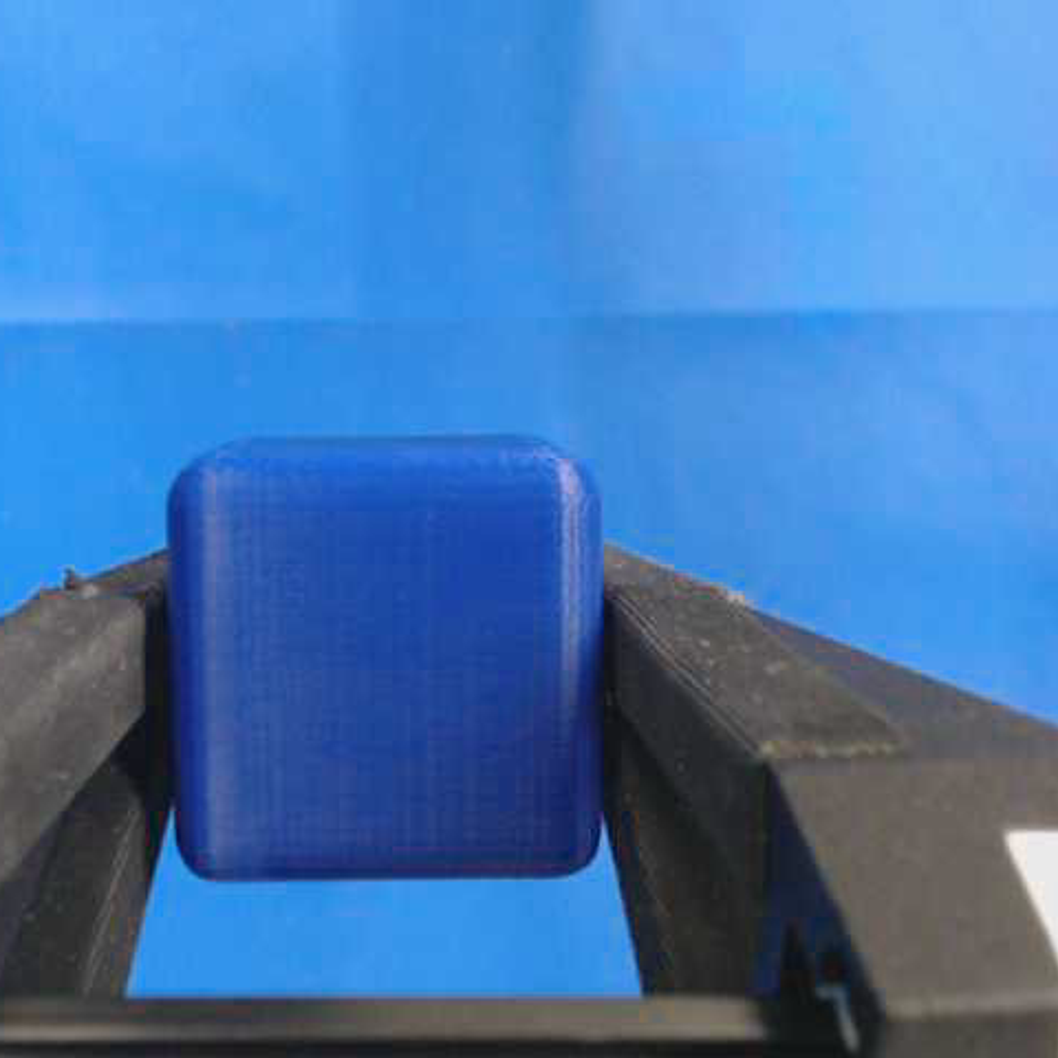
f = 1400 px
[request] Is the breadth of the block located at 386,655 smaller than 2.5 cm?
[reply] No.
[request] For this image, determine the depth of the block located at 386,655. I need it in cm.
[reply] About 13.4 cm.
